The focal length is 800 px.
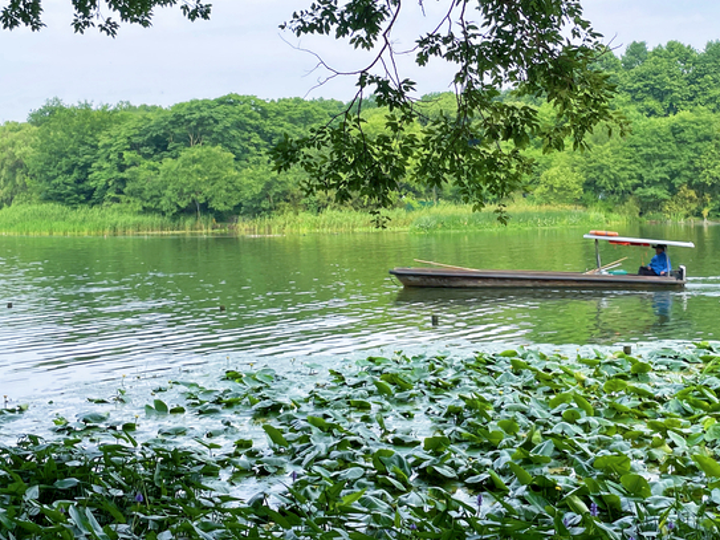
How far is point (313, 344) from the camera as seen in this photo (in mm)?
12910

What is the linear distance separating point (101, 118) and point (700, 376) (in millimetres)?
57514

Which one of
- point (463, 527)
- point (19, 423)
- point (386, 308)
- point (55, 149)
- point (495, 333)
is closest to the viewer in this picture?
point (463, 527)

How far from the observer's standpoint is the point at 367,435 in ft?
16.3

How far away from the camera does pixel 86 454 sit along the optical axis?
15.6ft

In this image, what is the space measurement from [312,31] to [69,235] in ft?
137

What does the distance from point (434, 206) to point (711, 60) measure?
3612 cm

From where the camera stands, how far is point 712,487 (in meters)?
3.51

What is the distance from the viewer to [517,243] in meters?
32.8

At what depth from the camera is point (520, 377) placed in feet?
21.7

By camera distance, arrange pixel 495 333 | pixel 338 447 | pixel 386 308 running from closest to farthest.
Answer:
pixel 338 447, pixel 495 333, pixel 386 308

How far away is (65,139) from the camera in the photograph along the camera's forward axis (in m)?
55.5

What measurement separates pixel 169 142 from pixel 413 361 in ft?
159

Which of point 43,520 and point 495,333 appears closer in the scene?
point 43,520

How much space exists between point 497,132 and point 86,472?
313 cm

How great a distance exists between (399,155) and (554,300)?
499 inches

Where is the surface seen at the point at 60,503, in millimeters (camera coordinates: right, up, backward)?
(-1182, -919, -3491)

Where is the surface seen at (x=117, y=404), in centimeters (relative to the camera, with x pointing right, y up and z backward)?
(-203, -111, -726)

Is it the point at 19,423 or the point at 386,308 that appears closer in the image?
the point at 19,423

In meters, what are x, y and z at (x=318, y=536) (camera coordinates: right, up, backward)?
(-0.13, -0.94, -2.99)

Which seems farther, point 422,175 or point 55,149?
point 55,149

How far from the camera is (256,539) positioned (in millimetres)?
3053

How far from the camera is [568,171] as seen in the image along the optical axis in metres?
46.6
